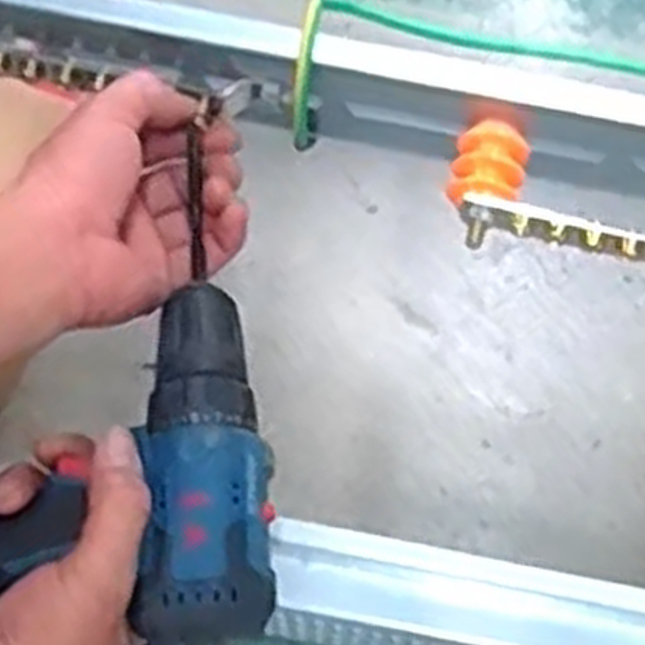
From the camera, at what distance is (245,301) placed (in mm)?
850

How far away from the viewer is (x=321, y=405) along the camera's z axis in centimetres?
83.9

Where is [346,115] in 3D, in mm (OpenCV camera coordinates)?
(12, -101, 613)

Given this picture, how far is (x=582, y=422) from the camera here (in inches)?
32.56

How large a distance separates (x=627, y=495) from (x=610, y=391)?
72mm

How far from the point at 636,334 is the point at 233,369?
15.74 inches

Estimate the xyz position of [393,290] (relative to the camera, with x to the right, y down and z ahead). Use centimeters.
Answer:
(4.9, -2.2, 85.2)

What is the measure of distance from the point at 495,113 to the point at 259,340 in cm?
30.0

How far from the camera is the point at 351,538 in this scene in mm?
591

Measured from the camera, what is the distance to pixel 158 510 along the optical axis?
0.50 metres

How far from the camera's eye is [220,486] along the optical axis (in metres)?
0.50

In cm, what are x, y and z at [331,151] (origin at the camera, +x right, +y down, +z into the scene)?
(0.6, -12.0, 87.4)

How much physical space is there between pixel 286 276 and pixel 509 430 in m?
0.18

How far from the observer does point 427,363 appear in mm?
839

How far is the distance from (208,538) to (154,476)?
0.118ft

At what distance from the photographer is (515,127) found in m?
0.60

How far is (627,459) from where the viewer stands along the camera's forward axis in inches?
32.26

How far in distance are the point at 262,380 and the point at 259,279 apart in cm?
7.0
